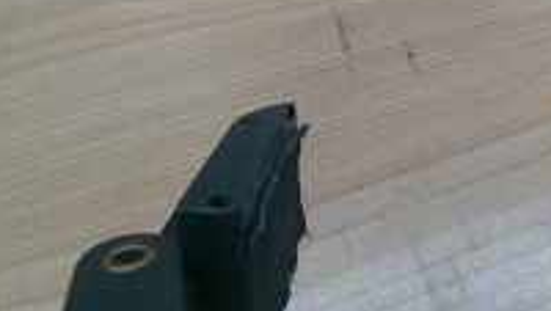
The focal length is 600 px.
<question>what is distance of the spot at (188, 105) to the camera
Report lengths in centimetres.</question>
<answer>21.4 centimetres</answer>
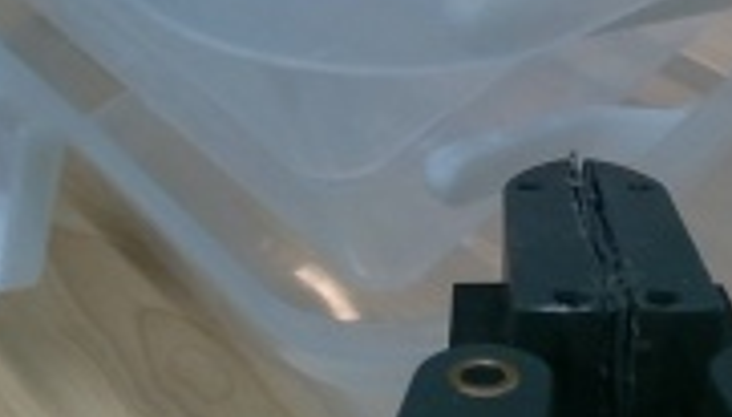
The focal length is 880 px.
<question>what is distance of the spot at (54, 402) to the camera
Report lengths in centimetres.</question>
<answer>27.1 centimetres</answer>
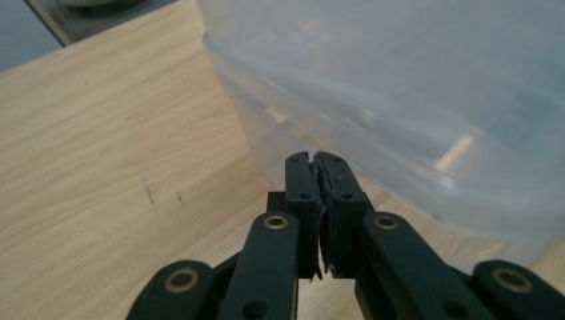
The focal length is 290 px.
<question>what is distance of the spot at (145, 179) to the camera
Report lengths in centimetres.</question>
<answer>25.4 centimetres</answer>
